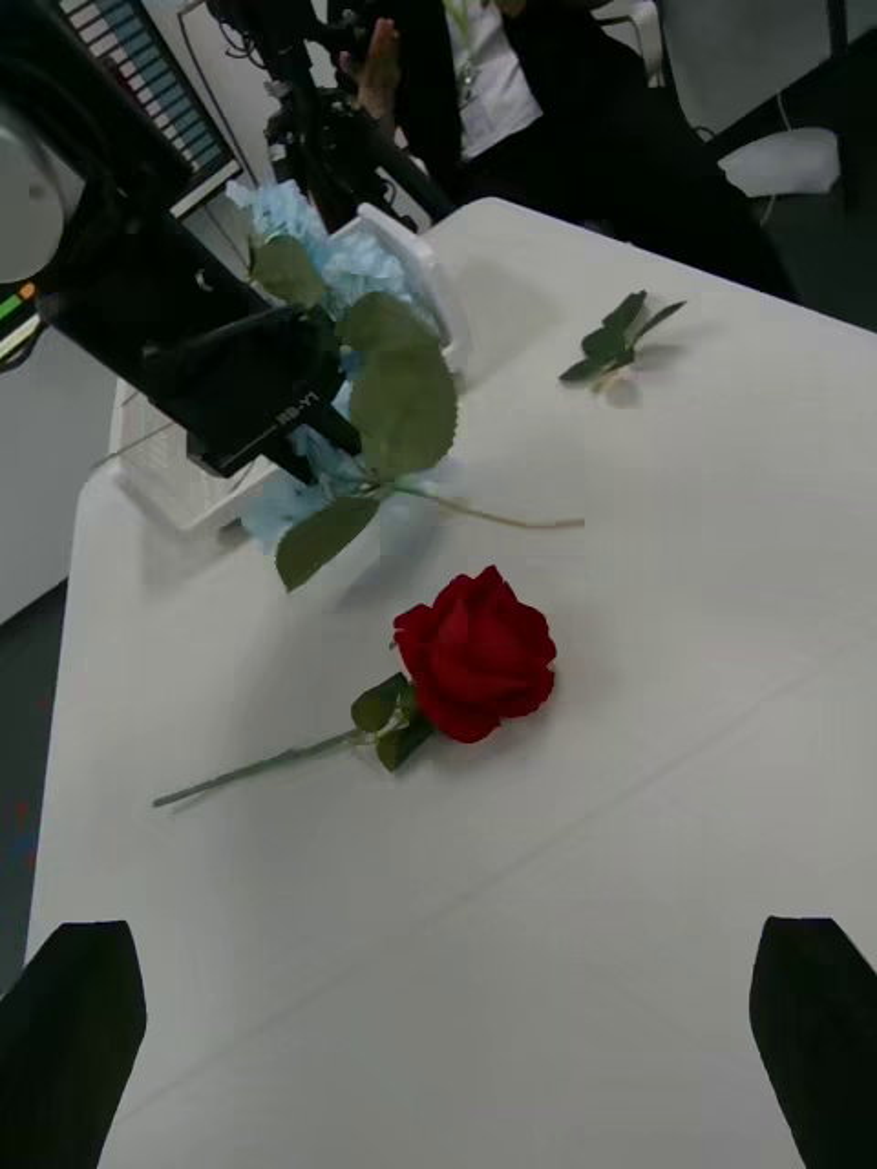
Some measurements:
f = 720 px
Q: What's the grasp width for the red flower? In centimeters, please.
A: About 8.6 centimeters.
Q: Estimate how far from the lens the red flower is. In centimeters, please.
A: I'd say 39.6 centimeters.
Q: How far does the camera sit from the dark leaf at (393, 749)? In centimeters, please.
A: Its depth is about 44.1 centimeters.
